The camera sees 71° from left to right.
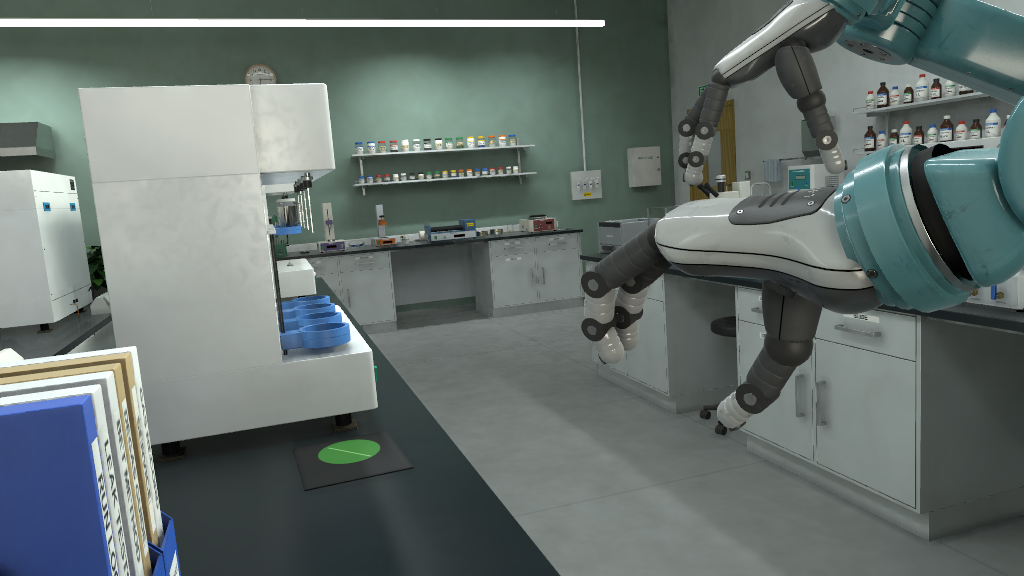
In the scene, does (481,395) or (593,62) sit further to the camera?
(593,62)

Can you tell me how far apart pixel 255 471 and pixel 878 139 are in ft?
18.66

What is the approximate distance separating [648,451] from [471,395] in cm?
154.2

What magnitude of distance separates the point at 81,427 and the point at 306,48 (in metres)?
7.51

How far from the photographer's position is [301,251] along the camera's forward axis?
7.53 metres

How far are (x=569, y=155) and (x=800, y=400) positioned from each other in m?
5.80

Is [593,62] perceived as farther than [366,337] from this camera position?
Yes

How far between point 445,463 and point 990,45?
100.6cm

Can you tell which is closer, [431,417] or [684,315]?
[431,417]

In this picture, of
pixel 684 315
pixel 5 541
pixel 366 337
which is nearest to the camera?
pixel 5 541

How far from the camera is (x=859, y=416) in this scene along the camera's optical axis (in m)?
2.73

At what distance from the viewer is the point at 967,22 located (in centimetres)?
76.8

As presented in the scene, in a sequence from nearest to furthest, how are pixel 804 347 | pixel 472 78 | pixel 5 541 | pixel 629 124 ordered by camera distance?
1. pixel 804 347
2. pixel 5 541
3. pixel 472 78
4. pixel 629 124

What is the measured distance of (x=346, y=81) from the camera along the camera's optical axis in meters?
7.56

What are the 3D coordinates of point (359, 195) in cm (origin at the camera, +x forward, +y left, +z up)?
(772.8, 162.7, 98.7)

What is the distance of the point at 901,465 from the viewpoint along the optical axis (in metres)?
2.57

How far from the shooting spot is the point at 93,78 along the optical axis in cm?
682.9

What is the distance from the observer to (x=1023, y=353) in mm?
2594

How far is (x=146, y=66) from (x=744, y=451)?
648.2 centimetres

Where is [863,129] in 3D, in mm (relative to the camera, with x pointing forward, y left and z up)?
(6058, -2940, 1326)

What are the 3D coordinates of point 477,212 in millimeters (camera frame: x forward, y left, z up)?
(8165, 389, 851)

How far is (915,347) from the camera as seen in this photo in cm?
245.5

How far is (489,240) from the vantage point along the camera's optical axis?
293.69 inches
